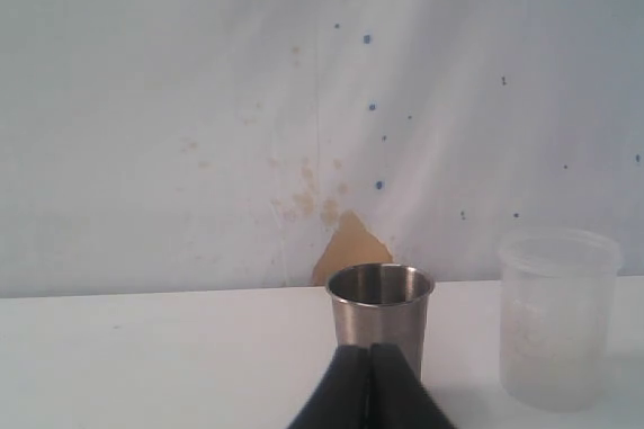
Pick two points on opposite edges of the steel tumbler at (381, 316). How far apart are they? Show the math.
Real span ≈ 7.1 cm
Endpoints: (333, 309), (424, 323)
Span in pixels = √((424 - 333)² + (323 - 309)²) = 92 px
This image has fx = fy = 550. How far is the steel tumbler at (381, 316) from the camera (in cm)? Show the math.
Depth = focal length · real span / span in pixels = 550 · 7.1 / 92 = 42.4 cm
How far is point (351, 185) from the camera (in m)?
0.708
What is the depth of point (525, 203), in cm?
72.3
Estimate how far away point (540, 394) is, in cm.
46.9
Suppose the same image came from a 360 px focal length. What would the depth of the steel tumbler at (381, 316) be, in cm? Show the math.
Depth = focal length · real span / span in pixels = 360 · 7.1 / 92 = 27.8 cm
